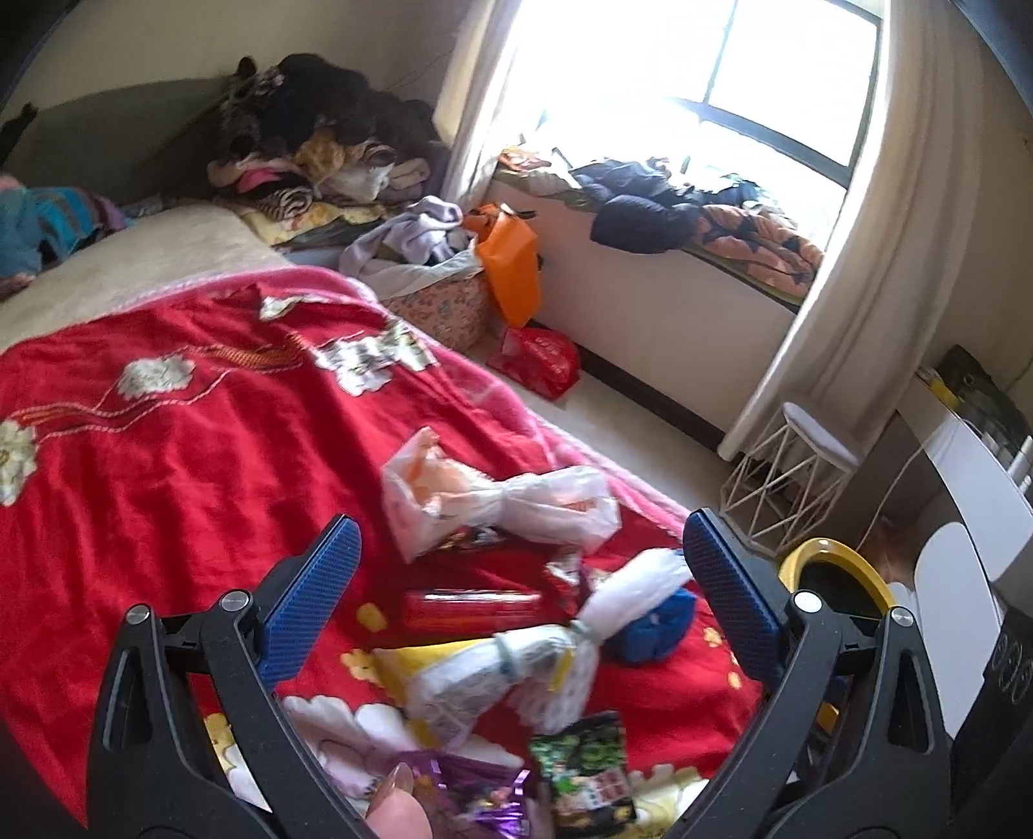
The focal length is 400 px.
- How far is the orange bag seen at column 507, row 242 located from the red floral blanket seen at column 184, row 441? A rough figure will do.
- 4ft
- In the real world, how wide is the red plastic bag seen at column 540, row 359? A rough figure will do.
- 1ft
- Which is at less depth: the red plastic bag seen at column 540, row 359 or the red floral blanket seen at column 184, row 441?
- the red floral blanket
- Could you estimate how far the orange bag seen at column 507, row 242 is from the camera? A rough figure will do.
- 4ft
